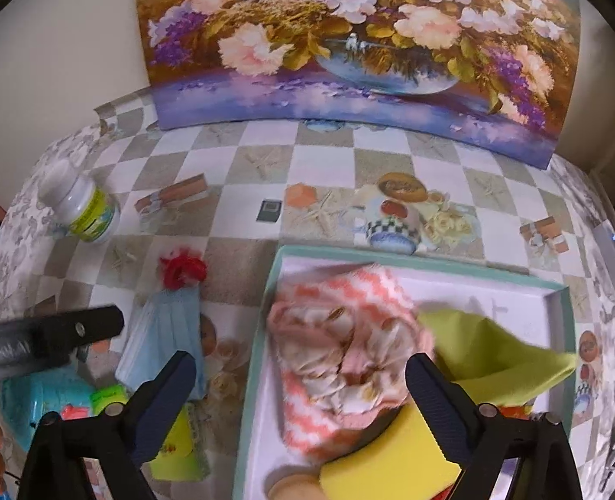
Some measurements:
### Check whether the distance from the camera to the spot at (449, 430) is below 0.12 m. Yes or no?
yes

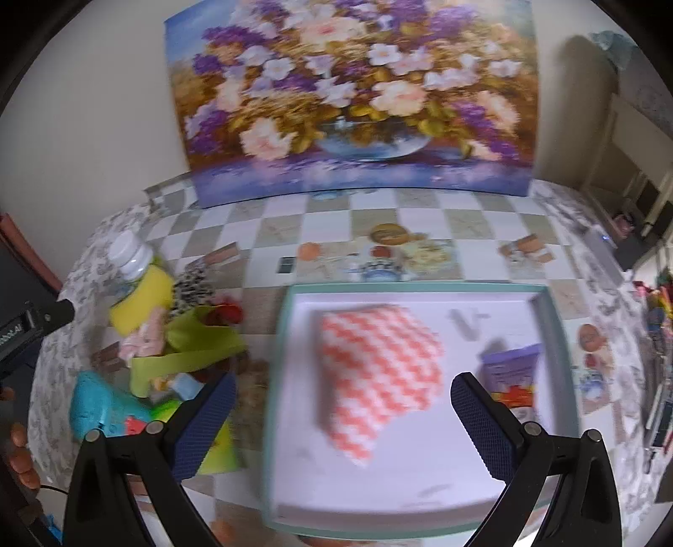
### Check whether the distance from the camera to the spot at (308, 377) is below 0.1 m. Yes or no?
no

